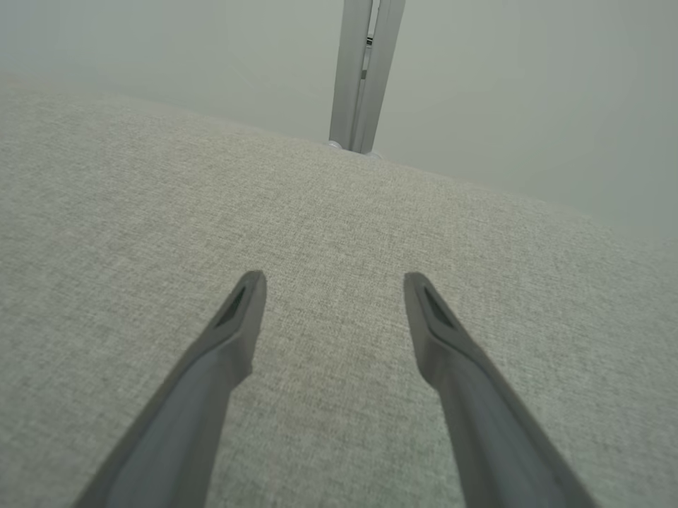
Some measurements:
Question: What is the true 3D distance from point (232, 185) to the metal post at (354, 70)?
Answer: Point (232, 185) and the metal post at (354, 70) sit about 39.6 centimetres from each other.

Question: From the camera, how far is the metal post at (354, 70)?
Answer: The metal post at (354, 70) is at a depth of 51.1 centimetres.

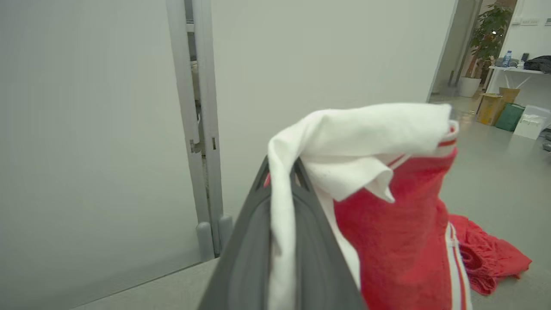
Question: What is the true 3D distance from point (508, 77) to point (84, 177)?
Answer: Point (508, 77) and point (84, 177) sit about 417.5 centimetres from each other.

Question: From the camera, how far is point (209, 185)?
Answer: Point (209, 185) is at a depth of 59.7 centimetres.

